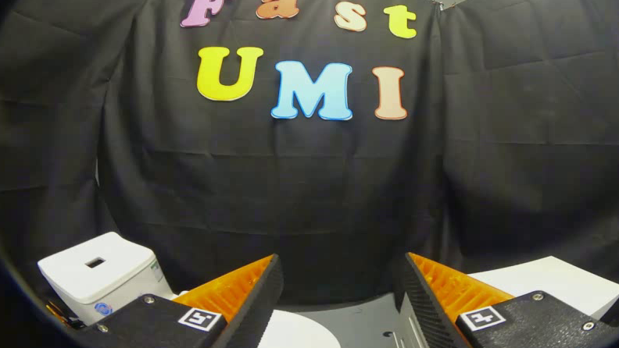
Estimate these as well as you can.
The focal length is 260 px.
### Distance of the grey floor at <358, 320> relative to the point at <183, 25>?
Approximately 202.4cm.

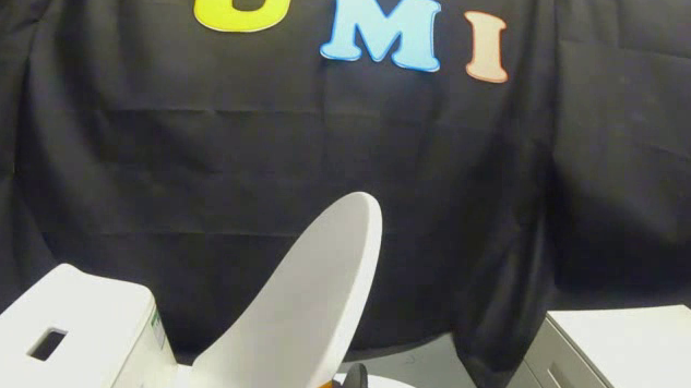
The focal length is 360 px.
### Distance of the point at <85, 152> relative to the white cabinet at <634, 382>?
Approximately 136.8cm.

